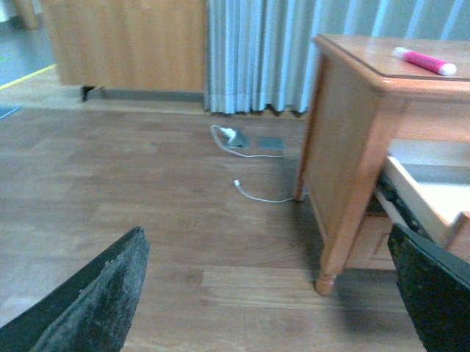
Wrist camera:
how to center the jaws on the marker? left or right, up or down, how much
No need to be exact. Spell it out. right by twenty-seven centimetres, then up by zero centimetres
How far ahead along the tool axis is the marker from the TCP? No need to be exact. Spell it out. thirty-four centimetres
